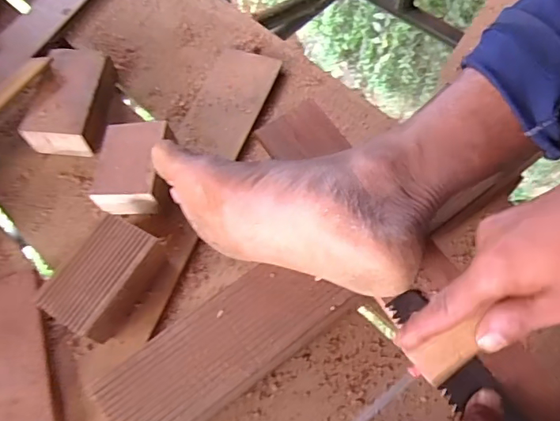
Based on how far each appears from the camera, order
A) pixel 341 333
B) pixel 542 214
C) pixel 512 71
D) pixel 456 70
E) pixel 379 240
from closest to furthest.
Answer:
pixel 542 214 < pixel 379 240 < pixel 512 71 < pixel 341 333 < pixel 456 70

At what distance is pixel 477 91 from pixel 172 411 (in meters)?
0.330

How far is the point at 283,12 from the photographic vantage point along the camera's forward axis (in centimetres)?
132.7

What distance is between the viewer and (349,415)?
44.3cm

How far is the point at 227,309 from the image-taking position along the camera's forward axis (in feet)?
1.317

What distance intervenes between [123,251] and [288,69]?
0.301 meters

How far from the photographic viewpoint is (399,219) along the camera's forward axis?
0.357m

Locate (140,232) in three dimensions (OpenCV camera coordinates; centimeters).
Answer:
(-13.1, 2.0, 46.9)

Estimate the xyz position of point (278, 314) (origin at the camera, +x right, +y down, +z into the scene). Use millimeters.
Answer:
(-2, 83, 399)

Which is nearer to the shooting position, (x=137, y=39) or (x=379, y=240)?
(x=379, y=240)

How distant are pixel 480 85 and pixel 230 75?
0.313 metres

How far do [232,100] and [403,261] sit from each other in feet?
1.074

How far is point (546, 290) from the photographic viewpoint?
0.278 meters

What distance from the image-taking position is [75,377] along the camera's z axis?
0.456 m

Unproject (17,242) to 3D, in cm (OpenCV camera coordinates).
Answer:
(-27.4, 3.3, 52.3)

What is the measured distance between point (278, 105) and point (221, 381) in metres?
0.334

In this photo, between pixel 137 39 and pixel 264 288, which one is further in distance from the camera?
pixel 137 39

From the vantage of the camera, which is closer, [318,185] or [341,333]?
[318,185]

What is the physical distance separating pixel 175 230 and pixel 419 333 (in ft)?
0.935

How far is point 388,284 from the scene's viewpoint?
344mm

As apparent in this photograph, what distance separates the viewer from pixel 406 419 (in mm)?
441

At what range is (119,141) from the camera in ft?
1.721

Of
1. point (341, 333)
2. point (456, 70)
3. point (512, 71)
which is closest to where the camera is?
point (512, 71)
